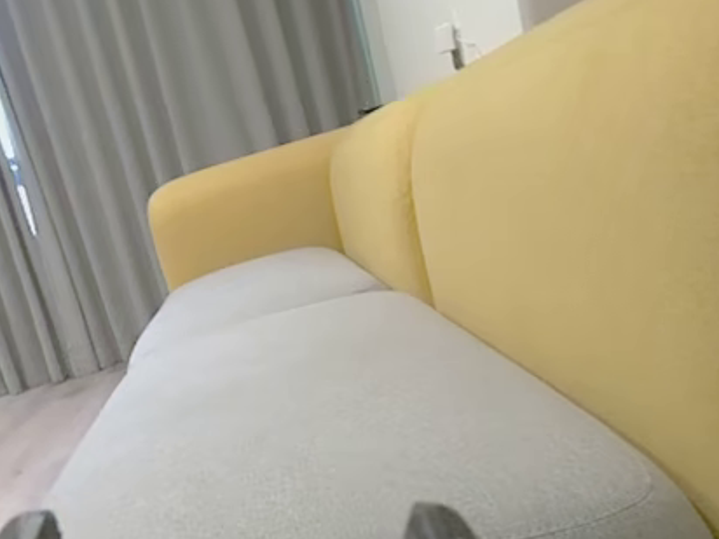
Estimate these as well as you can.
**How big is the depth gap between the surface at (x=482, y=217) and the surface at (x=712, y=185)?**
Roughly 0.56 meters.

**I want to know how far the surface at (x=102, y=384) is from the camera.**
Roughly 3.27 meters from the viewpoint.

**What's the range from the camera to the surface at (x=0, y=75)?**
Roughly 3.50 meters from the viewpoint.

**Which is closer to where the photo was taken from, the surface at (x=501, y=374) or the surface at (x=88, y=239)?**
Going with the surface at (x=501, y=374).

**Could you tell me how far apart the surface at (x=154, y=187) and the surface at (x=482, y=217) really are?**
It comes to 2.65 meters.

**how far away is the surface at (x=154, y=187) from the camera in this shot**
Roughly 3.60 meters from the viewpoint.

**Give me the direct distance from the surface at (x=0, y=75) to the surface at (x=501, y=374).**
They're about 3.16 meters apart.

